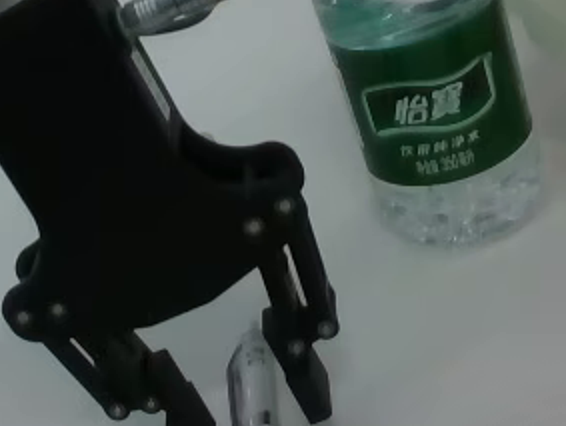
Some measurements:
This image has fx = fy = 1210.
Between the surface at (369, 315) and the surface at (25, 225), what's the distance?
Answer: 202 millimetres.
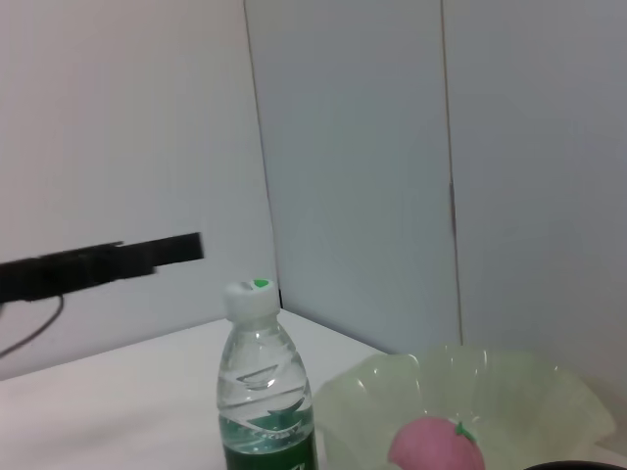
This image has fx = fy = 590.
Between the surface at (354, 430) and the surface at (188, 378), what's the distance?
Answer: 269 millimetres.
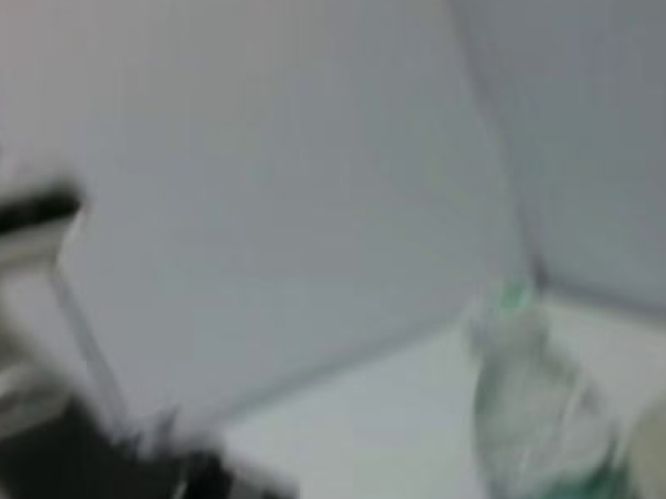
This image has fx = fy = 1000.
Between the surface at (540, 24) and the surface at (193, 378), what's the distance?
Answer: 406 millimetres.
